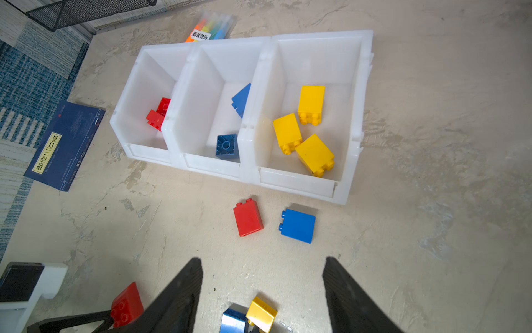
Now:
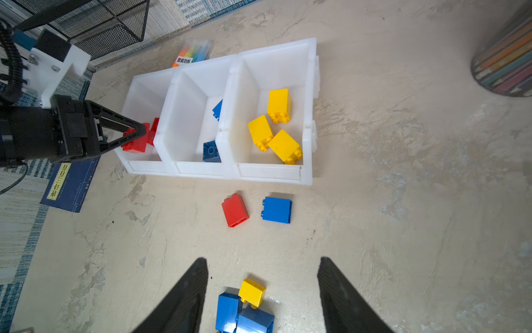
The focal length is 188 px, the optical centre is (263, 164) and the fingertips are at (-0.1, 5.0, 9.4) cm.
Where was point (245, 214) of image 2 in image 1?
[259, 223]
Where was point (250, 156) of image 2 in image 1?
[270, 158]
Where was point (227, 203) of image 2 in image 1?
[239, 209]
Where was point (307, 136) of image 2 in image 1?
[353, 150]
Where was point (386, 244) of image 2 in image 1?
[424, 284]
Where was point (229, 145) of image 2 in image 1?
[252, 146]
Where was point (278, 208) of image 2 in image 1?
[300, 225]
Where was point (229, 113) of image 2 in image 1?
[256, 108]
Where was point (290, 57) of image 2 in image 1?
[335, 50]
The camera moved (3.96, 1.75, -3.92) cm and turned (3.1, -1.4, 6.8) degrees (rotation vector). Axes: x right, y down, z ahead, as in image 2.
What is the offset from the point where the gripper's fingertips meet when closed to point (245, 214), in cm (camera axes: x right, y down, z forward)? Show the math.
Same point in image 1: (259, 223)
Lens distortion: small
Without the rotation = (259, 223) rotated by (-3.1, 1.4, -6.8) degrees = (271, 234)
Disparity in x = 271 - 245 = 26 px
Pixels from centre = 271 - 263 = 8 px
Depth = (focal length * move right - pixels from centre * move ahead) / disparity = (188 * 3.96 - 8 * (-3.92)) / 26 = (744.48 - (-31.36)) / 26 = 775.84 / 26 = 29.8 cm
Right of the camera ≈ -2.8 cm
Down from the camera ≈ 7.4 cm
From the fingertips = (right, down, depth) - fingertips = (-2.8, 7.4, 29.8) - (-0.1, 5.0, 9.4) = (-2.7, 2.4, 20.4) cm
Would closing now pinch that exact spot? no
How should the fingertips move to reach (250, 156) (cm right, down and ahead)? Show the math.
Same point in image 1: (270, 158)
Lens distortion: small
Without the rotation = (270, 158) rotated by (-3.1, 1.4, -6.8) degrees = (274, 167)
Disparity in x = 274 - 250 = 24 px
Pixels from centre = 274 - 263 = 11 px
Depth = (focal length * move right - pixels from centre * move ahead) / disparity = (188 * 3.96 - 11 * (-3.92)) / 24 = (744.48 - (-43.12)) / 24 = 787.6 / 24 = 32.8 cm
Right of the camera ≈ -2.3 cm
Down from the camera ≈ -1.2 cm
From the fingertips = (right, down, depth) - fingertips = (-2.3, -1.2, 32.8) - (-0.1, 5.0, 9.4) = (-2.2, -6.2, 23.4) cm
Would closing now pinch that exact spot? no
